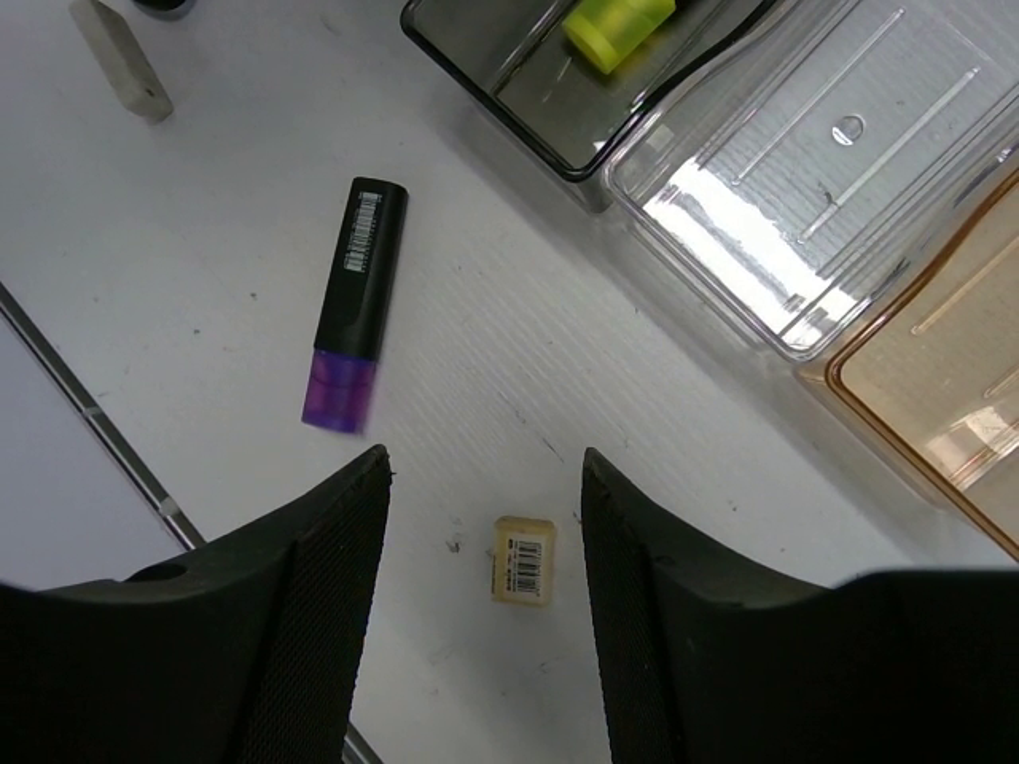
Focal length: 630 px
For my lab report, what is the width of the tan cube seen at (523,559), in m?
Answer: Just about 0.023 metres.
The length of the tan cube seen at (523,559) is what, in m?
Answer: I make the tan cube seen at (523,559) about 0.034 metres.
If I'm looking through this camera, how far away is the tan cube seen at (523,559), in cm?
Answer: 24.5 centimetres from the camera.
